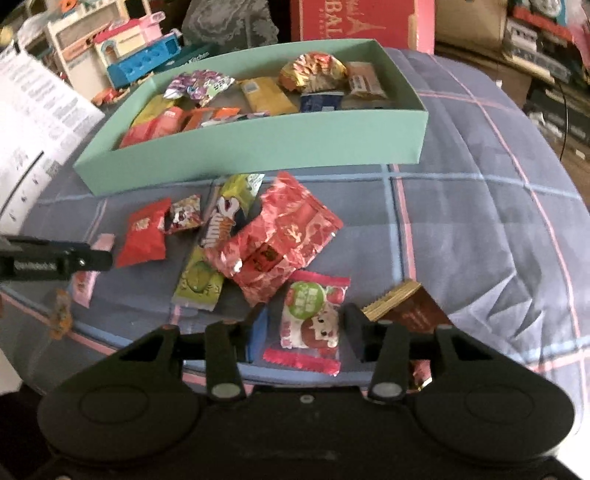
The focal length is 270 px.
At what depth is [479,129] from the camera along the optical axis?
262mm

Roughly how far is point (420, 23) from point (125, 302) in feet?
2.341

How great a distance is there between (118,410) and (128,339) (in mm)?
164

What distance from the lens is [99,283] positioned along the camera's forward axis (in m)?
0.201

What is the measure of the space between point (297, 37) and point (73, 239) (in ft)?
2.080

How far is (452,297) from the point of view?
0.534ft

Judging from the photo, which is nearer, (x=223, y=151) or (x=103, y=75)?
(x=223, y=151)

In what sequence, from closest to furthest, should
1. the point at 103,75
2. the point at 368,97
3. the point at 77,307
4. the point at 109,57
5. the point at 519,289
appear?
the point at 519,289, the point at 77,307, the point at 368,97, the point at 109,57, the point at 103,75

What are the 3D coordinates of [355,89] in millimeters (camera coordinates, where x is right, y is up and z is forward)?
(55, 171, 267)

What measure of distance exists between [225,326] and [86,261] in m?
0.155

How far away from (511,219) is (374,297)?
0.147 m

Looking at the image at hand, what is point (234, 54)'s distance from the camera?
0.342m

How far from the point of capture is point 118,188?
0.858ft

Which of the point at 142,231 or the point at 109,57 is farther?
the point at 109,57

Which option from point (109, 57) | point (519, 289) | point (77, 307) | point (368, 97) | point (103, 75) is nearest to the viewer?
point (519, 289)

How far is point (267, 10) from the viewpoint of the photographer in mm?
672

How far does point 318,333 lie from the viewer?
0.446ft

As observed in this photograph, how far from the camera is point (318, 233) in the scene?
17.7 centimetres

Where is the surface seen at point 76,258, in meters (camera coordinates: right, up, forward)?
(-0.165, -0.011, 0.145)

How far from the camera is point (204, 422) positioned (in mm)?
44

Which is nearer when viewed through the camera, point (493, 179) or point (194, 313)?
point (194, 313)

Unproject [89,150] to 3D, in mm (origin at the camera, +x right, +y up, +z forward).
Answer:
(-272, 116, 250)

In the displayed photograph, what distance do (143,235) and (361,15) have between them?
625mm
